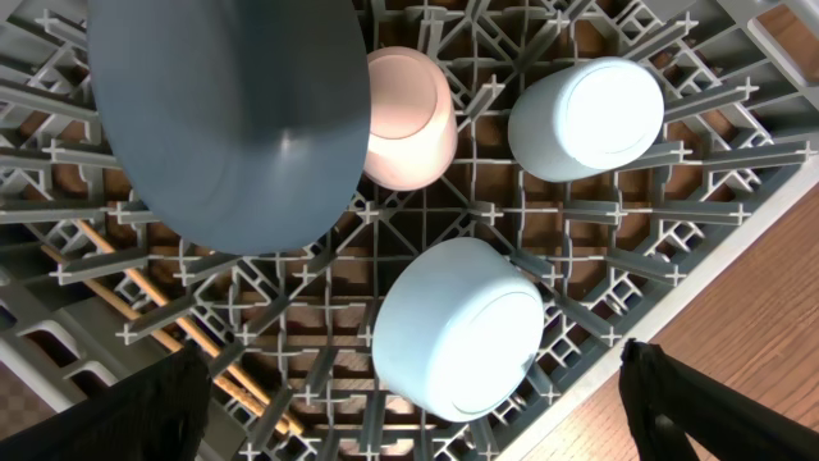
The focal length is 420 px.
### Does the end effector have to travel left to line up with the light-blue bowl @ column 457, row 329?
No.

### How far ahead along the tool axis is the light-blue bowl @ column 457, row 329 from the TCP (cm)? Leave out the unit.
11.1

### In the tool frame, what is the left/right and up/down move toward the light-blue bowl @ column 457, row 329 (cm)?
right 2.7; down 7.2

